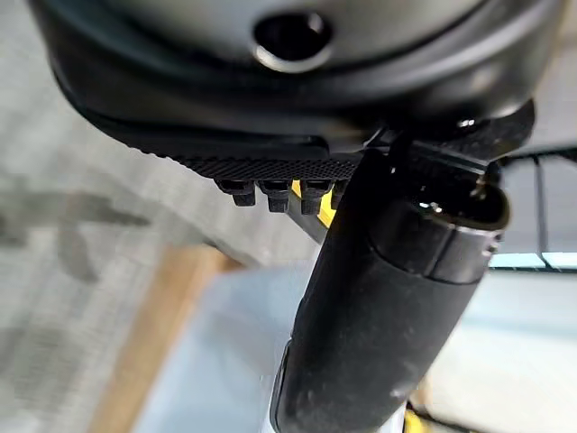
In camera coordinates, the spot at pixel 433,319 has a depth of 3 in.
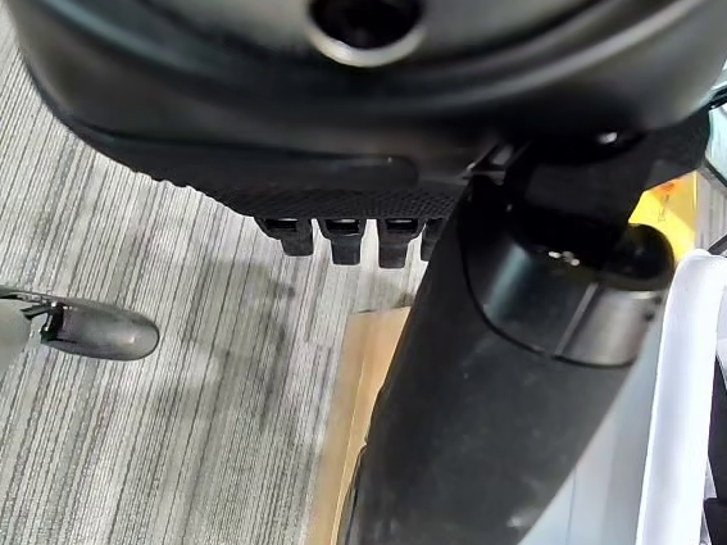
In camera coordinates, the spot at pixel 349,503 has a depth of 4 in.
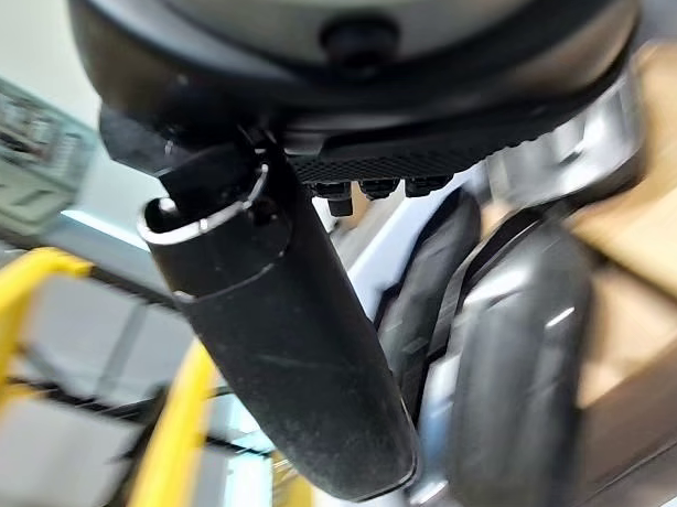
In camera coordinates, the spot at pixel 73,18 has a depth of 2 in.
